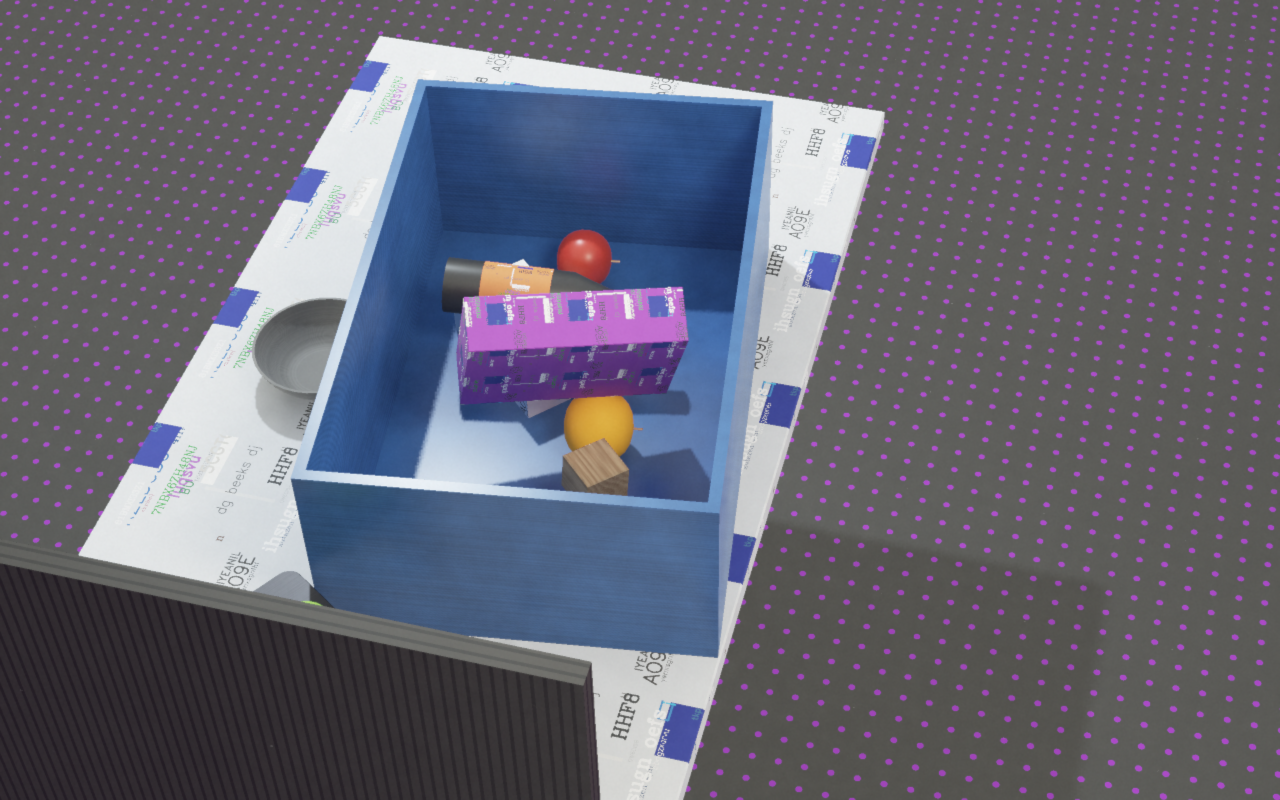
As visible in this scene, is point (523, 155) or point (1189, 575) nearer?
point (523, 155)

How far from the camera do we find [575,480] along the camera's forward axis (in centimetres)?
209.7

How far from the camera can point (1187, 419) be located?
127.51 inches

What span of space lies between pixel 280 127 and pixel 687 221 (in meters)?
1.531

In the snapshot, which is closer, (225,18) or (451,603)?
(451,603)

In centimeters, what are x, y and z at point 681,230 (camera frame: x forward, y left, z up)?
(245.8, -4.9, 19.8)

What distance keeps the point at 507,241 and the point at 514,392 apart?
377mm

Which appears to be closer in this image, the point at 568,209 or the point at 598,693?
the point at 598,693

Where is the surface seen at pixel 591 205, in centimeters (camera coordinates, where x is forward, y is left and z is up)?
(244.7, 5.7, 22.7)

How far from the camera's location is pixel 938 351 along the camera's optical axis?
3352mm

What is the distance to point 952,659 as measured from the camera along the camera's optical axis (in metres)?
2.936

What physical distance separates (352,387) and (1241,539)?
5.013 feet

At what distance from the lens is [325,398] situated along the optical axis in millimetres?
2019

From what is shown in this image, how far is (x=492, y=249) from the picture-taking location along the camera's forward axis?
2481 millimetres

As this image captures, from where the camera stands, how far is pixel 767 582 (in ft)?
9.966

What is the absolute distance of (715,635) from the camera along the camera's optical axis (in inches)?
80.40

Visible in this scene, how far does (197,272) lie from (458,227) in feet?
3.762
